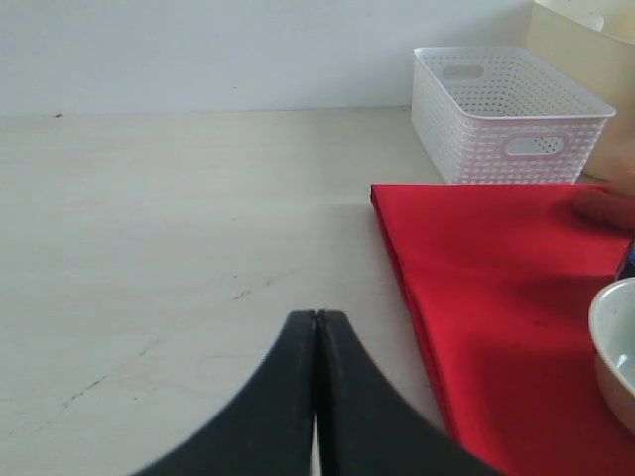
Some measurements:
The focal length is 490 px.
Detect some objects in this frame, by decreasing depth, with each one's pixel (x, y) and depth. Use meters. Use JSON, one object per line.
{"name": "white plastic basket", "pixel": [483, 115], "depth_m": 0.665}
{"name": "beige plastic bin", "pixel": [592, 42], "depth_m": 0.541}
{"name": "red sausage", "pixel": [601, 206], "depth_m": 0.421}
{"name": "red board", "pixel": [499, 284], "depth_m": 0.375}
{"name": "dark blue object", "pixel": [626, 269], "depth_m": 0.371}
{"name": "white bowl", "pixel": [612, 311], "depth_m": 0.302}

